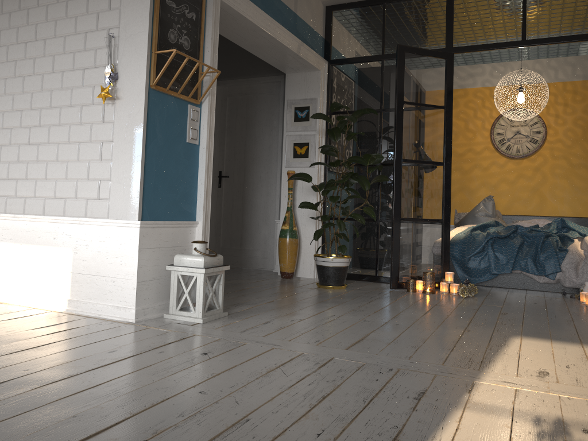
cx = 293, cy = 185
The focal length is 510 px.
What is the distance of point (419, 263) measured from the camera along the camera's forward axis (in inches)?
190

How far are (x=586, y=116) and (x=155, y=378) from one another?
268 inches

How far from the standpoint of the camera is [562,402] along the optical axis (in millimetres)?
1920

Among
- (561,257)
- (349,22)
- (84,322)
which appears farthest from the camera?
(349,22)

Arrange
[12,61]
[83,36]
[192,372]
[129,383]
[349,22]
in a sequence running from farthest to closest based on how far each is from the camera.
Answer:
[349,22] > [12,61] > [83,36] > [192,372] > [129,383]

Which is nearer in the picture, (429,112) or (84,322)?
(84,322)

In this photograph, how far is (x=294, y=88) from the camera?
5.61 m

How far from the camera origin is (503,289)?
5041 millimetres

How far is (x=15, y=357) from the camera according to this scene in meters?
2.22

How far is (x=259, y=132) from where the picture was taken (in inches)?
244

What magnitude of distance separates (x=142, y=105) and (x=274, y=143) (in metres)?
3.10

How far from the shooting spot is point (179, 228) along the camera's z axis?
336 cm

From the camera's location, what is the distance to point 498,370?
90.3 inches

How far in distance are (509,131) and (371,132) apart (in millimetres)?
2915

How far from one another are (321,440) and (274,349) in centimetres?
100

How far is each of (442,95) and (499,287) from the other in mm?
2037

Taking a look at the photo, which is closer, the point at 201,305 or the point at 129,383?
the point at 129,383

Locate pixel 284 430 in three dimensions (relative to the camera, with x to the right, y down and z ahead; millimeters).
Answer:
(-29, 759, 1577)

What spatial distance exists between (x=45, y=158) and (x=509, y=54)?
6.08 meters

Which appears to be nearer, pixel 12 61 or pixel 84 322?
pixel 84 322

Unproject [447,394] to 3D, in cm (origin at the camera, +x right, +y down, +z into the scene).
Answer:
(59, 80, 195)

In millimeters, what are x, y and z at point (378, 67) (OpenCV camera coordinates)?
(889, -1251, 5371)

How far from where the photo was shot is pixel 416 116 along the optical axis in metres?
4.87
